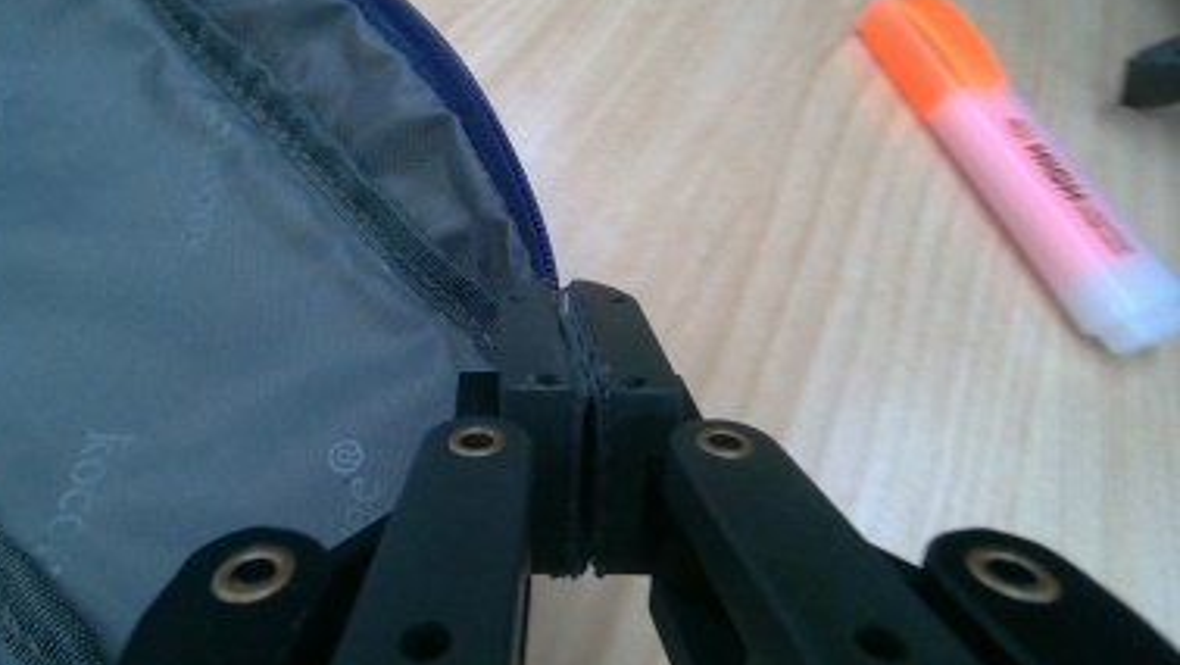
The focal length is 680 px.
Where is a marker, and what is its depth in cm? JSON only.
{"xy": [1112, 285], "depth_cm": 16.8}
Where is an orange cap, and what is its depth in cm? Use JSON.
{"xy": [925, 42], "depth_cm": 19.5}
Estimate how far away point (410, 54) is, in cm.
16.6
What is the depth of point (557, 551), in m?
0.087
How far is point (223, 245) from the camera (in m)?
0.148
